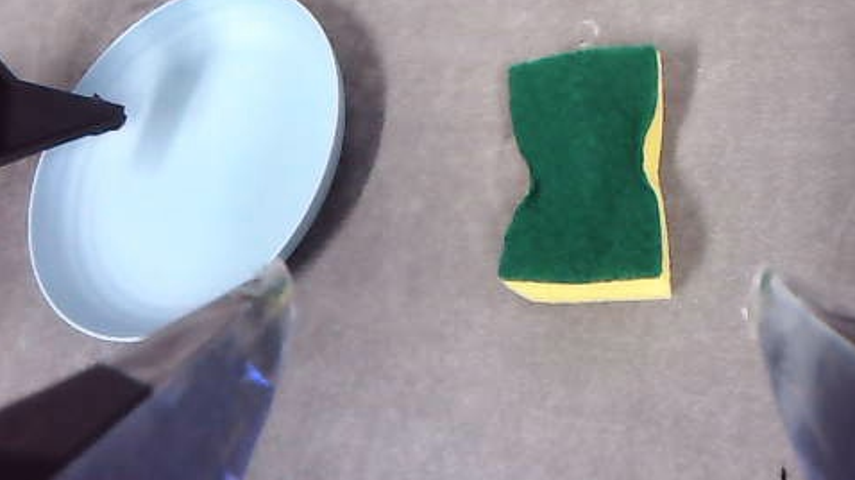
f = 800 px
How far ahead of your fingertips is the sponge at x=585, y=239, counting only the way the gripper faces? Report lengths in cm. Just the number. 17.1
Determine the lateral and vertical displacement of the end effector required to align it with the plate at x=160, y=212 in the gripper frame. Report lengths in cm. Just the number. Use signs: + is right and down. -20.2, 12.9
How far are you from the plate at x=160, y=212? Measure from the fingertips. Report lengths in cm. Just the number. 38.1
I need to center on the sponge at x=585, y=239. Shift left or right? right
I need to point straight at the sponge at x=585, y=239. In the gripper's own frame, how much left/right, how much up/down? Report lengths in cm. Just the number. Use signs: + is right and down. 2.3, 7.8
